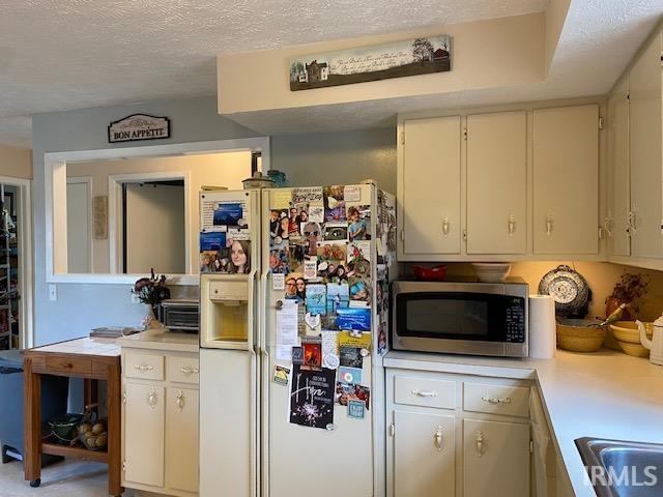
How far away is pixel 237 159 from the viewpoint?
14.3 feet

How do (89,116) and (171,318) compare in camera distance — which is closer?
(171,318)

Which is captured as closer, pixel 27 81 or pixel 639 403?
pixel 639 403

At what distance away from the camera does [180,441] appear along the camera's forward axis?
8.38 feet

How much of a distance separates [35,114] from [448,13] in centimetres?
317

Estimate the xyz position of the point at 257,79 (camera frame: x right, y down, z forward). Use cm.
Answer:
(-38, -86, 243)

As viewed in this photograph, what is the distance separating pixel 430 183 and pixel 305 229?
74 cm

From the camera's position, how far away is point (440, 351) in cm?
233

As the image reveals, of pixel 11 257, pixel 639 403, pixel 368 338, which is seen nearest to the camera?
pixel 639 403

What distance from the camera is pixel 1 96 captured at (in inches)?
126

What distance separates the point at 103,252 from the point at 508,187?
12.5ft

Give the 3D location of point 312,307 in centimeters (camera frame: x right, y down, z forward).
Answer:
(-9, 27, 217)

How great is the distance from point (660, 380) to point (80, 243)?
15.7 ft

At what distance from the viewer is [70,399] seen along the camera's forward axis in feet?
11.4

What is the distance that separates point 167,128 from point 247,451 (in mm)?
2165

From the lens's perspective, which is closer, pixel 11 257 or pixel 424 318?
pixel 424 318

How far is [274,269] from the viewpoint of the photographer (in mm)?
2227

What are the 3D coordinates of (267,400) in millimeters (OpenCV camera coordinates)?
(-304, 724, 2275)

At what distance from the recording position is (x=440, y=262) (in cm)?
262

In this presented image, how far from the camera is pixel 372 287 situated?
211 centimetres

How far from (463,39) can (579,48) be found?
1.77 ft

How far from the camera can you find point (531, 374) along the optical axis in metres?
2.07

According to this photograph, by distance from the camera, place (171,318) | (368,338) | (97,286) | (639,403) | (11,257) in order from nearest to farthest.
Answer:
1. (639,403)
2. (368,338)
3. (171,318)
4. (97,286)
5. (11,257)
